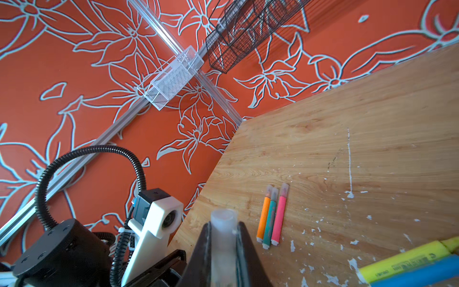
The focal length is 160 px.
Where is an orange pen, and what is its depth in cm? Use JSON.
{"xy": [263, 216], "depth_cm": 38.4}
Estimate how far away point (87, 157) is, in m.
0.548
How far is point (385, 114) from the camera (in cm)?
34.7
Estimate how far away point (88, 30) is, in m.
0.620
